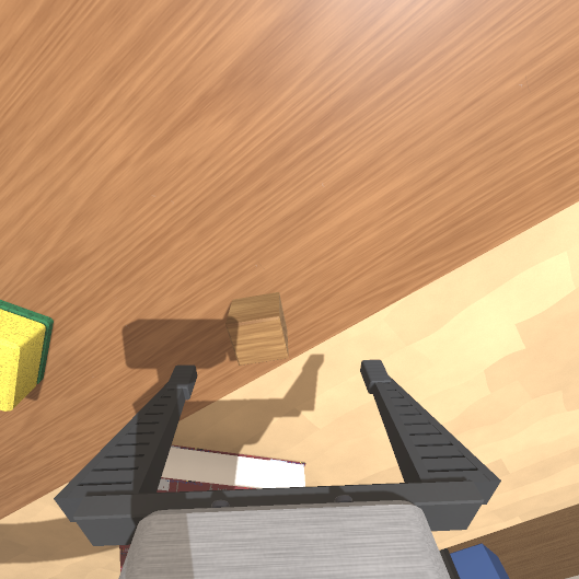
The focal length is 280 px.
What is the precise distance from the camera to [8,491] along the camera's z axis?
0.869ft

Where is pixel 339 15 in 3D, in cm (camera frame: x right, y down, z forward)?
(2.0, -11.1, 11.5)

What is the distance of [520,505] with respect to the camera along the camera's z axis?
308 millimetres

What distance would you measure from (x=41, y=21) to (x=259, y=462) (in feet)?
1.01

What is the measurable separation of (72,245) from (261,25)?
14.4cm

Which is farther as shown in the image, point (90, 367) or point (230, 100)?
point (90, 367)

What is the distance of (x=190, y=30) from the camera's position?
115 mm

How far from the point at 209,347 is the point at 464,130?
19.0 cm

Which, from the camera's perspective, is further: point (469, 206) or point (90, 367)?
point (90, 367)

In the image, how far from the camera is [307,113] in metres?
0.13

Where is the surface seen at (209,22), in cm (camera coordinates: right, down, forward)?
(-3.3, -10.9, 11.4)

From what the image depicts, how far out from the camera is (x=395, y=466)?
267mm

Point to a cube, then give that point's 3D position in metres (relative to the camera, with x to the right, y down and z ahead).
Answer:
[257, 328], at (-0.017, 0.022, 0.150)

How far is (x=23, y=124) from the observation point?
0.13 m

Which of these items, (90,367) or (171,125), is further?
(90,367)

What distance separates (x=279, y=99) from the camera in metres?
0.13

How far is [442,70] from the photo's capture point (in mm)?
125

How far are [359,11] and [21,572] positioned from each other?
2.163 ft
